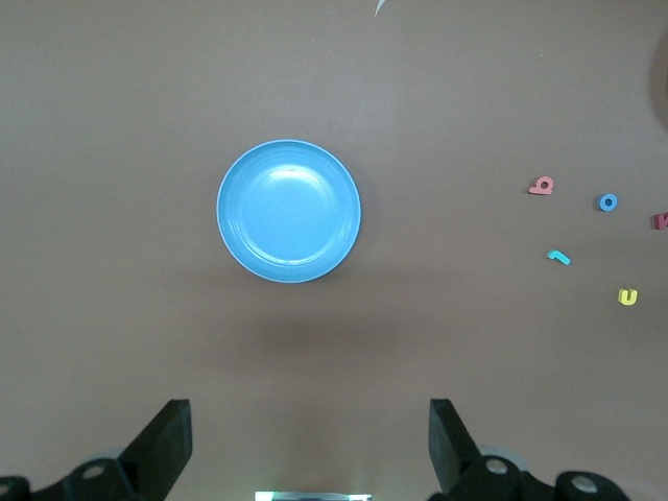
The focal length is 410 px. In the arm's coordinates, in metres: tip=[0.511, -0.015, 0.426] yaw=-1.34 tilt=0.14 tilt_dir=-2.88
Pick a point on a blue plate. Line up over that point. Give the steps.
Blue plate: pixel (290, 212)
Going straight down, the gripper lands at: (328, 232)
Offset right in the image ≈ -0.053 m
Offset up in the image ≈ 0.029 m
Image right, in the arm's axes = (cos(yaw), sin(yaw)) = (cos(-1.34), sin(-1.34)) = (0.229, -0.973)
Image up, in the arm's axes = (-sin(yaw), cos(yaw)) = (0.973, 0.229)
Move = offset right * image right + offset up * image up = -0.053 * (0.229, -0.973) + 0.029 * (0.973, 0.229) = (0.016, 0.058) m
Goal = tip + move = (0.511, -0.015) + (0.016, 0.058) = (0.527, 0.043) m
Distance to move = sqrt(0.016^2 + 0.058^2) = 0.060 m
Lined up before the move (within 0.02 m)? 0.060 >= 0.02, so no
